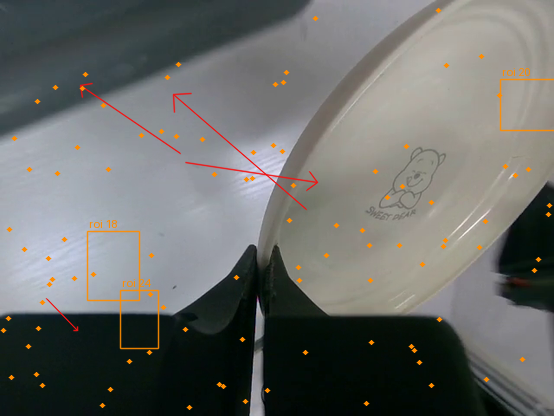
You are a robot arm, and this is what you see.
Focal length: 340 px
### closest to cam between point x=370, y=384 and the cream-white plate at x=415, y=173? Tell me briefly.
It looks like point x=370, y=384 is nearer.

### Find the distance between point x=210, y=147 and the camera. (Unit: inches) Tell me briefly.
Estimated at 12.0 inches.

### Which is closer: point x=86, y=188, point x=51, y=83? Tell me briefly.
It's point x=51, y=83.

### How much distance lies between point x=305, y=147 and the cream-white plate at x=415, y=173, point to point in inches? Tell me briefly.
That's roughly 3.5 inches.

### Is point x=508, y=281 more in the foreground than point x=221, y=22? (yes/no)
Yes

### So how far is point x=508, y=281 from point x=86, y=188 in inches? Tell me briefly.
I'd say 12.5 inches.

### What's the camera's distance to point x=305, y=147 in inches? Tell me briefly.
Depth: 4.5 inches.

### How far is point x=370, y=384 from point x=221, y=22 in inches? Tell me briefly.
About 11.6 inches.

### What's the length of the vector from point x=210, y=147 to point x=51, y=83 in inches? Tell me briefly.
Estimated: 4.9 inches.

